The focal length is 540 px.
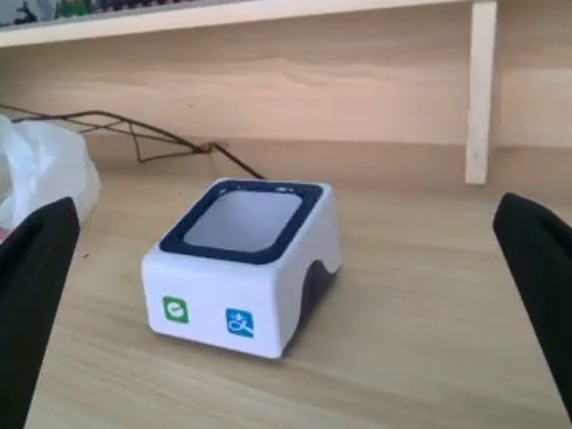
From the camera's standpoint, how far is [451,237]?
42.1cm

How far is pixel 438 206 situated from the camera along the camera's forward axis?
0.472m

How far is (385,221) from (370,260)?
6.4 centimetres

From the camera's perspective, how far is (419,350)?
12.40 inches

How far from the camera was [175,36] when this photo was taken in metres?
0.690

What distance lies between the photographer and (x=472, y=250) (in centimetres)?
40.3

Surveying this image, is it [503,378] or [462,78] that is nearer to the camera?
[503,378]

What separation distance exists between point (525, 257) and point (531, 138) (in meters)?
0.484

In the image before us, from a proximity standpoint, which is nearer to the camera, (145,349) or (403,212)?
(145,349)

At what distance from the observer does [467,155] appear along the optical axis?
0.496 meters

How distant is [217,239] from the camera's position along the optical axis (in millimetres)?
338

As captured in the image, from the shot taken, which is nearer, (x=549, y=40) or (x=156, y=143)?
(x=549, y=40)

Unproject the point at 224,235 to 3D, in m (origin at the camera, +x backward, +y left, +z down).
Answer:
(-0.339, 0.040, 0.014)

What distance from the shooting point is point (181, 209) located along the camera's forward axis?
0.532 m

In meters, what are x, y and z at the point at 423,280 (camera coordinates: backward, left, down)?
(-0.377, -0.094, 0.046)

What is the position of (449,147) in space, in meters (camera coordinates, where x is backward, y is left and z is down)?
(-0.585, -0.172, -0.071)

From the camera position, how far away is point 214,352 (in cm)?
33.2

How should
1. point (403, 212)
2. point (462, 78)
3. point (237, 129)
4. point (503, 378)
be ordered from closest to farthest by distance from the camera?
point (503, 378)
point (403, 212)
point (462, 78)
point (237, 129)

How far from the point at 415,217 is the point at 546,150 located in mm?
175

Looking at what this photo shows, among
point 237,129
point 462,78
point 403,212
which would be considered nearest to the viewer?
point 403,212

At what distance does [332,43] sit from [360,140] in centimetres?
11.4

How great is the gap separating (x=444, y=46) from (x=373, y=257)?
263 mm

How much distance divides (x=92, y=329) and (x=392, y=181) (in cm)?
30.9
